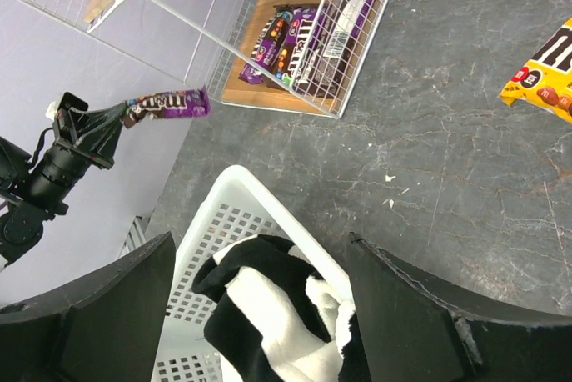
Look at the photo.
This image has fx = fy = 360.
**Question:** The basket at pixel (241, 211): left or right of the hand?
**Answer:** left

**Question:** The yellow candy bag at pixel (564, 81): left or right of the hand?
**Answer:** right

**Question:** The packet at pixel (170, 104): left or right of the hand?
**Answer:** left

**Question:** Along the approach direction, how far is the packet at pixel (170, 104) past the fingertips?
**Answer:** 0.299 m

